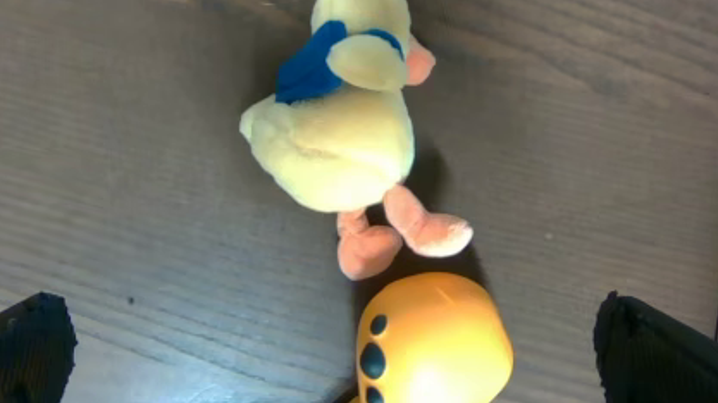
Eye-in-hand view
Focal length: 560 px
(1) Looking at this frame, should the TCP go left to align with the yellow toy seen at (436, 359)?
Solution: Nope.
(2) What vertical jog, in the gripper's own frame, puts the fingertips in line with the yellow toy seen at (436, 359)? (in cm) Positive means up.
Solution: -10.5
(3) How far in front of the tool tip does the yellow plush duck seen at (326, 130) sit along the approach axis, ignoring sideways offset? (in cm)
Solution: 13.5
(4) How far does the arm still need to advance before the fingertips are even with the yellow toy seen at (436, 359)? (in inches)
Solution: 3.4
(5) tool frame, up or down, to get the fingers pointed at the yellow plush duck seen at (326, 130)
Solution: down
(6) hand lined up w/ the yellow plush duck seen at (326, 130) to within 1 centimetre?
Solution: Nope.
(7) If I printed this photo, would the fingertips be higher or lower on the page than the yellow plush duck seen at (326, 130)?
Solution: Lower.
